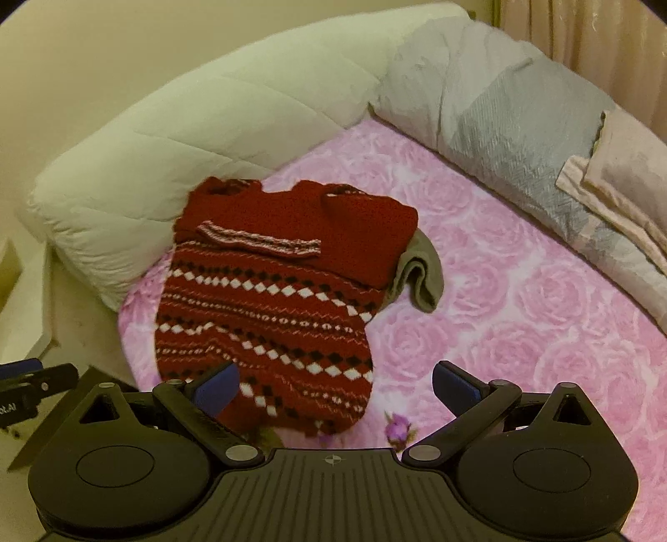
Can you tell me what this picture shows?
A robot gripper reaches over a bed with a pink floral cover, where a dark red patterned knit garment lies near some pillows or bedding and a smaller olive-grey cloth item.

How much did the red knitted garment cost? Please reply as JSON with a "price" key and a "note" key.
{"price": null, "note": "The photo can't show what the garment cost."}

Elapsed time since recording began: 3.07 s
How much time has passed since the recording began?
3.07 s

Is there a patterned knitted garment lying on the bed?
Yes, there is.

From the camera, how far is the olive-grey garment located at [420, 275] in centimeters?
42.6 cm

